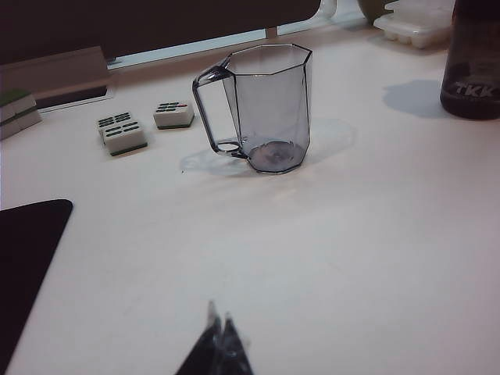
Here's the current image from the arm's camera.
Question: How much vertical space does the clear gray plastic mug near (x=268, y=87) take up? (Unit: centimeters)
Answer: It stands 10.3 cm high.

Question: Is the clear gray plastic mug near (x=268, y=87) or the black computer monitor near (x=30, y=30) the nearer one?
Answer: Pretty sure it's the clear gray plastic mug.

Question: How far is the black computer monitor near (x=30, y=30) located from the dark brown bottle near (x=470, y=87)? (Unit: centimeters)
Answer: ~66.8 cm

